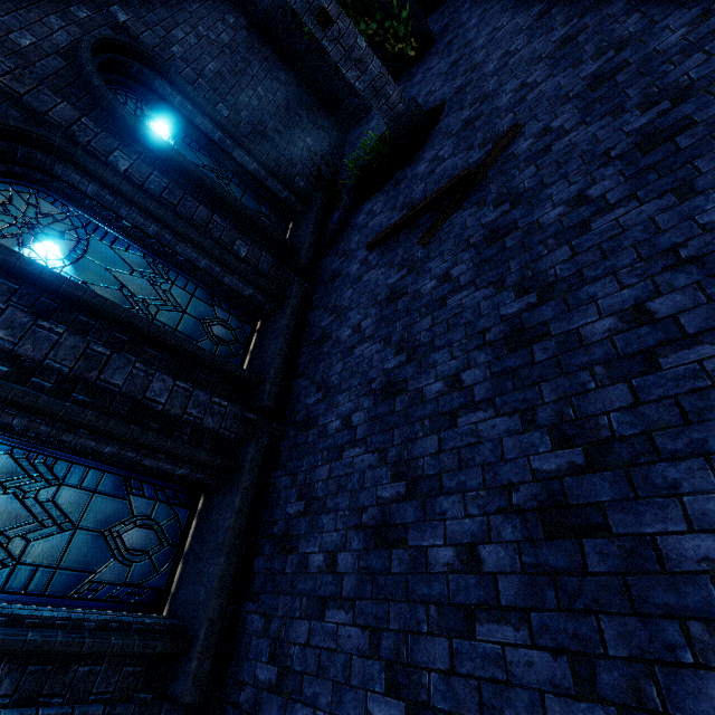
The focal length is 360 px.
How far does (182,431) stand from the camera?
4.36 metres

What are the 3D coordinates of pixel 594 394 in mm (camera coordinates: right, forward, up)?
(1673, 2520, -264)

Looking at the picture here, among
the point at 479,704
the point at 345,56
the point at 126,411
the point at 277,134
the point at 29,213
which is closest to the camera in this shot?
the point at 479,704

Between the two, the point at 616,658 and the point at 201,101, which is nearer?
the point at 616,658

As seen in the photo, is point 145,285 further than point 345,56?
No

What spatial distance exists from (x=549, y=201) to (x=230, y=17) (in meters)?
9.83

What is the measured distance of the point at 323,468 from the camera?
14.0 ft

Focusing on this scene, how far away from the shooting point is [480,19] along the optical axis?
25.3ft

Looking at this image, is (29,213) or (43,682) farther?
(29,213)

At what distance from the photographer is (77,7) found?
555 centimetres

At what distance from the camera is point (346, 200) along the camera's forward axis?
781cm

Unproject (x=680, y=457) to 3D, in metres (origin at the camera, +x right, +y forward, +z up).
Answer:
(1.84, 2.04, -0.57)

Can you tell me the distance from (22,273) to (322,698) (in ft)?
15.9

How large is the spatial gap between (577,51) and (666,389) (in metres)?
4.88

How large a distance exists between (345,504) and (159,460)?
215 cm

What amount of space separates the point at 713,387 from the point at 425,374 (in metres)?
2.19

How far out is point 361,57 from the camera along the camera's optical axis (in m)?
6.12

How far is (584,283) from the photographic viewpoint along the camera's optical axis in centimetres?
299

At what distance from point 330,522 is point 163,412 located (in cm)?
235

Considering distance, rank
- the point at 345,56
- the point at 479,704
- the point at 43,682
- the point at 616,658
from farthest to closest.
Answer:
the point at 345,56
the point at 43,682
the point at 479,704
the point at 616,658

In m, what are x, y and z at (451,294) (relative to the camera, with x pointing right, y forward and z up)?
(1.09, 4.11, 0.73)

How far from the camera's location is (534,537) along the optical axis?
2.37 metres

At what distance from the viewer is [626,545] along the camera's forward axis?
2.03 m
